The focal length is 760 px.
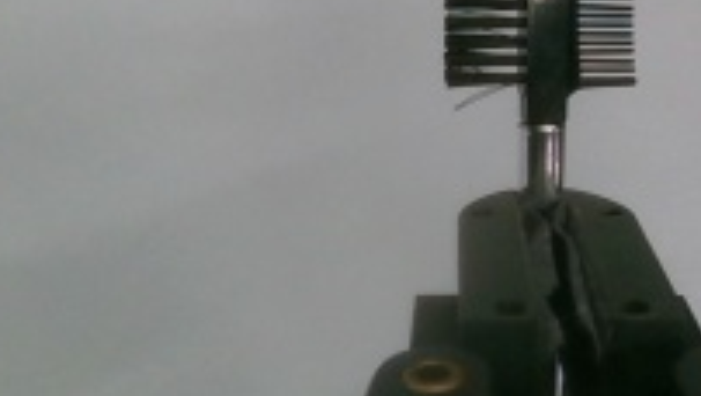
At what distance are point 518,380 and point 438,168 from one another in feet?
0.469

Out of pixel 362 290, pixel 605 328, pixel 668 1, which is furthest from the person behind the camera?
pixel 668 1

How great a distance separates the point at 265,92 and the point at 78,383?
0.091 m

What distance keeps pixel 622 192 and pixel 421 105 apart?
0.068m

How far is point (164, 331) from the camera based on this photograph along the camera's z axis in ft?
0.590

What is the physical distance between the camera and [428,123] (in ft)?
0.737

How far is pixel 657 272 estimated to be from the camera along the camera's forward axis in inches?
3.21

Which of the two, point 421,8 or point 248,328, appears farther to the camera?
point 421,8

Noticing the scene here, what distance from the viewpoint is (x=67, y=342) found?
0.574 ft

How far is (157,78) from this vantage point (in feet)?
0.703

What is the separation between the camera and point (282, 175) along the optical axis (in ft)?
0.677

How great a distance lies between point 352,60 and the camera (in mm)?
231

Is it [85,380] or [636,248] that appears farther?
[85,380]

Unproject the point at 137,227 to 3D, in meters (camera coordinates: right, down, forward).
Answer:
(-0.050, 0.007, 0.191)

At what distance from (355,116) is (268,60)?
3.0 cm

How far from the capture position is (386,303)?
19.3cm

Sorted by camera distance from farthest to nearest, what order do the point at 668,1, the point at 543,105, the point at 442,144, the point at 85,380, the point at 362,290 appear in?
the point at 668,1 → the point at 442,144 → the point at 362,290 → the point at 85,380 → the point at 543,105

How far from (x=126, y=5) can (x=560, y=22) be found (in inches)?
6.04

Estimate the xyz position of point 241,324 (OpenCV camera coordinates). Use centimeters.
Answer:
(-2.5, 3.0, 18.4)

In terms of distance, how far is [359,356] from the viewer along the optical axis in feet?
0.605

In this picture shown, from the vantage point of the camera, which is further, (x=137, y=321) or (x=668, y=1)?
(x=668, y=1)

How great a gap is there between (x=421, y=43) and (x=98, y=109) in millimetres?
97

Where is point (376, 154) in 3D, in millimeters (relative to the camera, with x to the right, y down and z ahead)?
(8, -12, 215)
